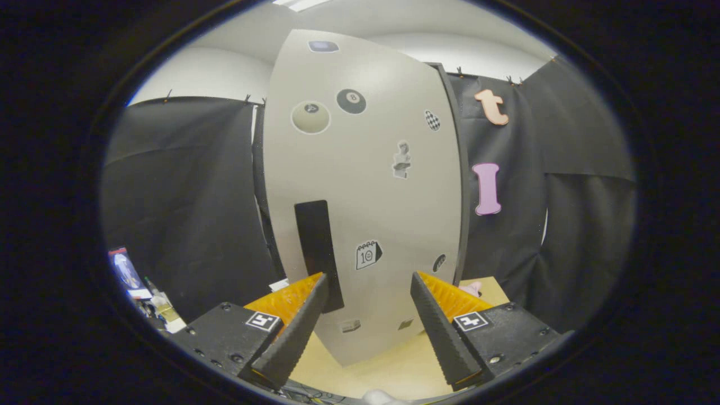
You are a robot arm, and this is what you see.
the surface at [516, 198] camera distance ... 80.5 cm
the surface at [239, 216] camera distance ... 95.2 cm
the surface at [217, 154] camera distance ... 84.2 cm
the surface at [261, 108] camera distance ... 105.0 cm
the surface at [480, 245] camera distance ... 91.8 cm
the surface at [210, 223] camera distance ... 81.4 cm
